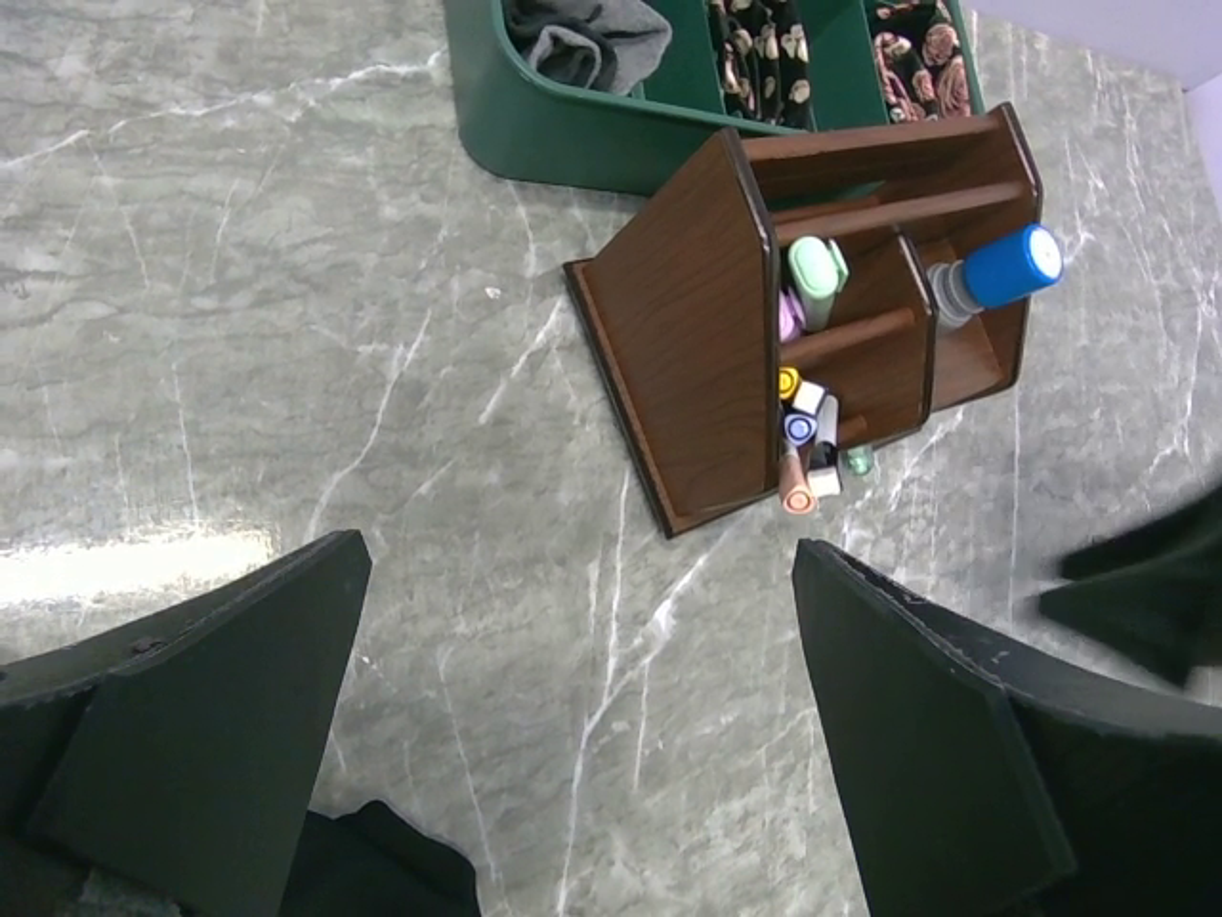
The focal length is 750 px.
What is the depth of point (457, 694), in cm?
32.0
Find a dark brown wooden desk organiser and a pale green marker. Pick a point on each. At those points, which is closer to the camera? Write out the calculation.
Dark brown wooden desk organiser: pixel (676, 300), depth ≈ 31.6 cm
Pale green marker: pixel (816, 262), depth ≈ 27.0 cm
Compare the depths: 27.0 < 31.6
Answer: pale green marker
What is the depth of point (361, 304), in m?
0.335
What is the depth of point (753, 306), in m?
0.277
